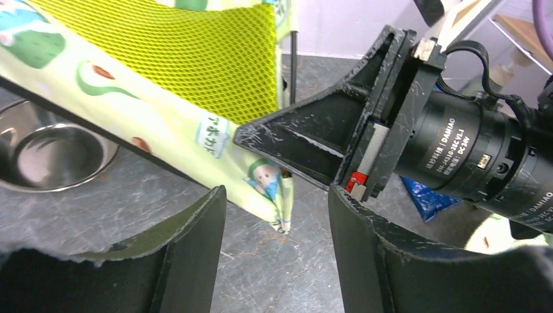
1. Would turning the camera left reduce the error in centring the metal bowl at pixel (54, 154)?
yes
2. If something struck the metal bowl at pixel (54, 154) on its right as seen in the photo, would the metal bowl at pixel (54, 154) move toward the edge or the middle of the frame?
the edge
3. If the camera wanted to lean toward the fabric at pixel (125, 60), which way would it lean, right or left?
left
